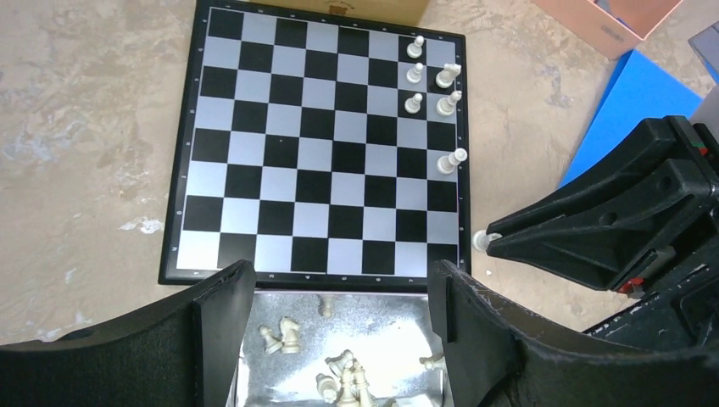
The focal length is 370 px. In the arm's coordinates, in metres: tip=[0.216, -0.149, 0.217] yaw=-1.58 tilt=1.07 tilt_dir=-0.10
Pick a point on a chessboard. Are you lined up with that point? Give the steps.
Chessboard: at (313, 194)
Going straight down, the gripper lands at: (319, 282)
Error right in the picture: about -0.010 m
Error up in the picture: about 0.080 m
Picture right, in the arm's axes = (cos(yaw), sin(yaw)) = (cos(-1.58), sin(-1.58)) = (-0.009, -1.000)
Picture up, in the arm's axes = (-sin(yaw), cos(yaw)) = (1.000, -0.009)
Move = error right * picture right + error up * picture up = -0.010 * (-0.009, -1.000) + 0.080 * (1.000, -0.009) = (0.080, 0.009) m
New position = tip + move = (0.216, -0.149) + (0.080, 0.009) = (0.296, -0.140) m
Length of the move = sqrt(0.080^2 + 0.009^2) = 0.081 m
Lined up (within 0.02 m)? 0.081 >= 0.02, so no
